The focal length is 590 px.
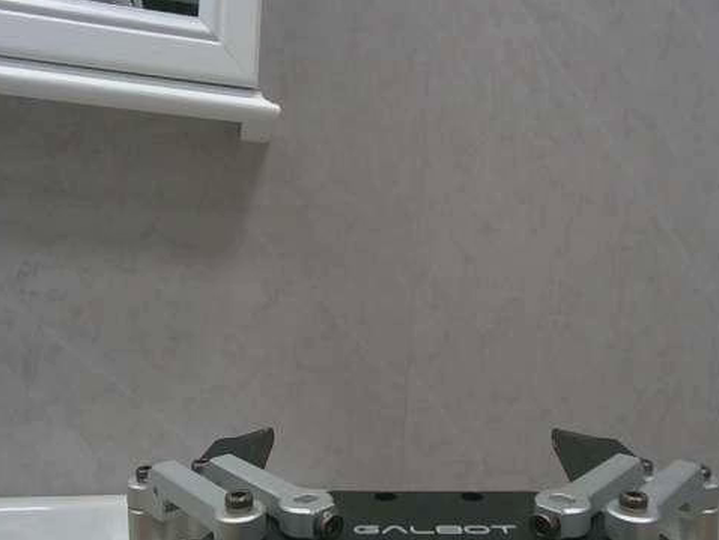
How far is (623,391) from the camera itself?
2.266 feet

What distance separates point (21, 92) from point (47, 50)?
0.126 ft

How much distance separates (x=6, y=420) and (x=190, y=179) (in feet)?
0.934

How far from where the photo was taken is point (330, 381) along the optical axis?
60.8 cm

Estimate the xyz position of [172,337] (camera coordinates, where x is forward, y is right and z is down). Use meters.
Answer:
(0.574, -0.184, 0.067)

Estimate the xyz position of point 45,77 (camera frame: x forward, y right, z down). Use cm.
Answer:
(45.5, -23.7, -14.5)

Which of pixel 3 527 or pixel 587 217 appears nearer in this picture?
pixel 3 527

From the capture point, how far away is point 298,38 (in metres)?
0.584

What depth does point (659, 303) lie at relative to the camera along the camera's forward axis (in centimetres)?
69.0

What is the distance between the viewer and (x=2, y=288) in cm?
54.2

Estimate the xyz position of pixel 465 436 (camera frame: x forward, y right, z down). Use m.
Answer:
(0.646, 0.119, 0.190)

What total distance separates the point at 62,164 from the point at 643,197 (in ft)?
2.023

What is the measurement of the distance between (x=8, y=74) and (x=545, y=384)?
594mm

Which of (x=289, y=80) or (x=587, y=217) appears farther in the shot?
(x=587, y=217)

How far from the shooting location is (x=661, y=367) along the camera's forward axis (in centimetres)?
70.0

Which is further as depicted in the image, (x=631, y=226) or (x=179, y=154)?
(x=631, y=226)

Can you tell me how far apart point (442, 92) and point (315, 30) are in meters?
0.142

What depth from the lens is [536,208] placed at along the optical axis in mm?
644

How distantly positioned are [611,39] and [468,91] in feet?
0.595

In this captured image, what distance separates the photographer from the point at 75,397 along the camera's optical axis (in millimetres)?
559

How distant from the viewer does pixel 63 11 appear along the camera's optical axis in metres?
0.454
